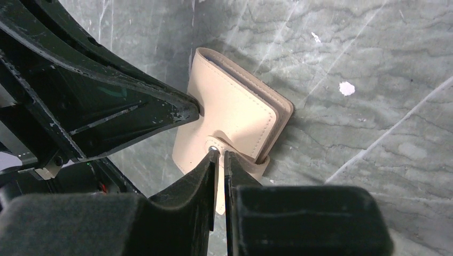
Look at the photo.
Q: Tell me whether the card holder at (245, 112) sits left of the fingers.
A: no
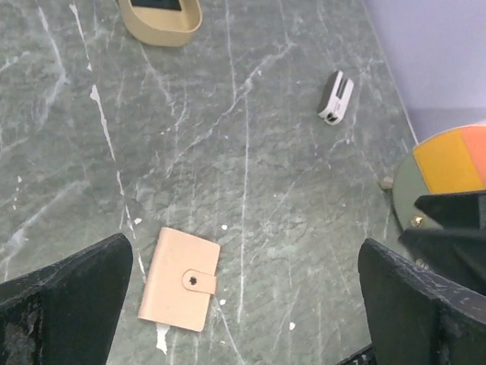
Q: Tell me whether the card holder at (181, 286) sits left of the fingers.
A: yes
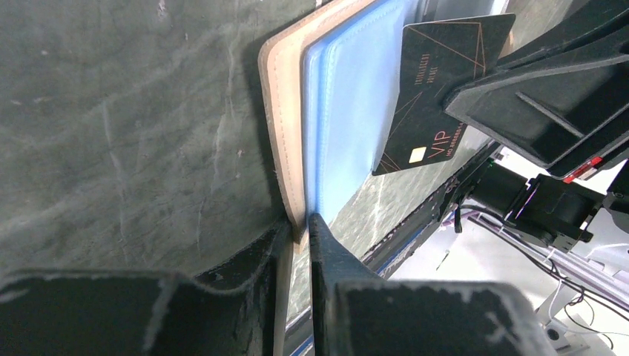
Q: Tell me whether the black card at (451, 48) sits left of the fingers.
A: no
